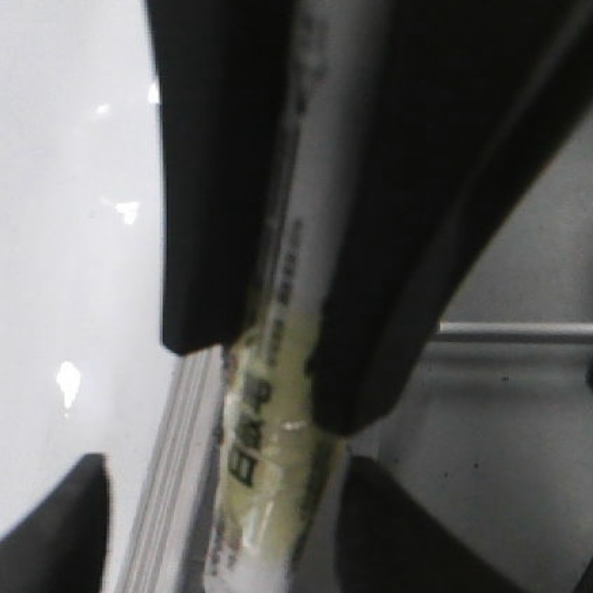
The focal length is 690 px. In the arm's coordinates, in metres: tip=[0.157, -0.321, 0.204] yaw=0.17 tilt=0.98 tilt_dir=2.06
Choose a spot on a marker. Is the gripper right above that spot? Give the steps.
Marker: pixel (260, 478)
Spot straight below the gripper: (222, 505)
Offset right in the picture ≈ 0.012 m
Offset up in the picture ≈ -0.001 m
Picture right, in the arm's axes = (cos(yaw), sin(yaw)) = (cos(0.17), sin(0.17)) = (0.986, 0.169)
Picture up, in the arm's axes = (-sin(yaw), cos(yaw)) = (-0.169, 0.986)
Move = offset right × picture right + offset up × picture up = 0.012 × (0.986, 0.169) + (-0.001) × (-0.169, 0.986) = (0.012, 0.001) m
Goal = tip + move = (0.157, -0.321) + (0.012, 0.001) = (0.169, -0.320) m
Distance to move = √(0.012² + 0.001²) = 0.012 m
Lined up (within 0.02 m)? 0.012 < 0.02, so yes
